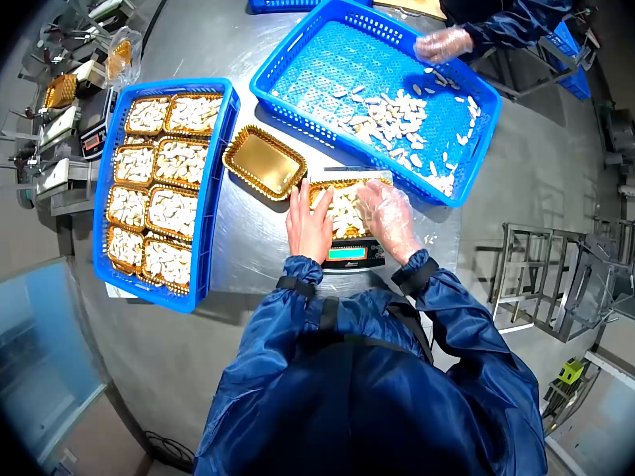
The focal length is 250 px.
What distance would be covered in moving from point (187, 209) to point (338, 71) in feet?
1.782

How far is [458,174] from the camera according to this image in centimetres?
56.9

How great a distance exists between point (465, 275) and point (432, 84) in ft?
4.190

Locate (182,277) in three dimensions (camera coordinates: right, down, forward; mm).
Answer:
(-365, 106, 579)

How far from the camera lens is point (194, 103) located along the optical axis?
52.1 cm

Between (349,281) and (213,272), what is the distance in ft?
1.242

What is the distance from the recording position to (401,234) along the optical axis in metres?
0.408

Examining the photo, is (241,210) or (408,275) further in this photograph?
(241,210)

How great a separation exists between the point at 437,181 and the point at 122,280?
95.9cm

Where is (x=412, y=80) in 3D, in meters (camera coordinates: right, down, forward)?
(0.265, -0.453, 0.553)

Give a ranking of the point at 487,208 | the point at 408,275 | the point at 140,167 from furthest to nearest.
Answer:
the point at 487,208 → the point at 140,167 → the point at 408,275

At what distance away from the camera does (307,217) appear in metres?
0.454

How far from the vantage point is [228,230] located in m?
0.613

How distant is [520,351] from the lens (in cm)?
146.7

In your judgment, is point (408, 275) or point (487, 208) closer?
point (408, 275)

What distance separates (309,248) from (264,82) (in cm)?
42.6

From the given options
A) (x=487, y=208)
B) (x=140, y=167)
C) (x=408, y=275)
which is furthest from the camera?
(x=487, y=208)

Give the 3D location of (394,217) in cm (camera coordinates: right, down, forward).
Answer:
(13.4, -3.6, 40.9)

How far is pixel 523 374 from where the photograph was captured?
19.1cm

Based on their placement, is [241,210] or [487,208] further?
[487,208]

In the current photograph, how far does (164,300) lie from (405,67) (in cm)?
95.5

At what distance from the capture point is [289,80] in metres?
0.551

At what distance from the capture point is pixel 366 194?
0.459 metres
